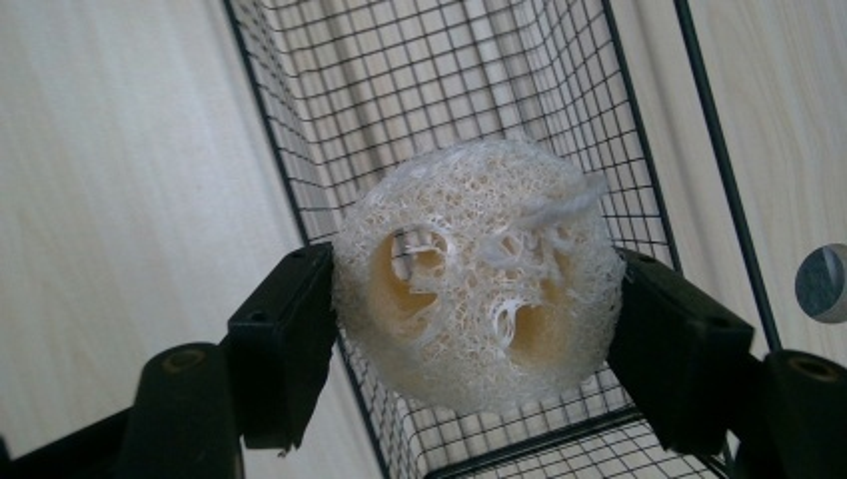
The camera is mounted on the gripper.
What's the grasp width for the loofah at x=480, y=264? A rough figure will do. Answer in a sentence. I'd say 54 millimeters.
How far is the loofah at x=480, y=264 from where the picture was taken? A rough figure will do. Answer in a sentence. That's 75 millimeters.
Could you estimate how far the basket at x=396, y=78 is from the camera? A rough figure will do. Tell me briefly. Roughly 249 millimeters.
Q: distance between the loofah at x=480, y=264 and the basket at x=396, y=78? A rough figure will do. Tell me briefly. approx 201 millimeters
